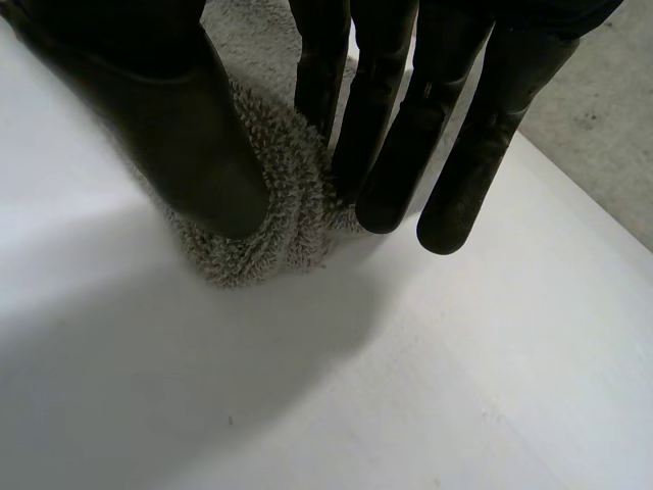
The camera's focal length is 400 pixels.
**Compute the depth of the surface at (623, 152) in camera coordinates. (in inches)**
21.8 in.

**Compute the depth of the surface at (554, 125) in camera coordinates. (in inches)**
23.4 in.

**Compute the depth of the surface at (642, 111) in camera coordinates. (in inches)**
20.9 in.

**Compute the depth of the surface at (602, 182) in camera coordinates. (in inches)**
22.7 in.

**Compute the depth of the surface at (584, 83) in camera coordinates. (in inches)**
22.1 in.

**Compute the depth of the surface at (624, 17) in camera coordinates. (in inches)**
20.4 in.

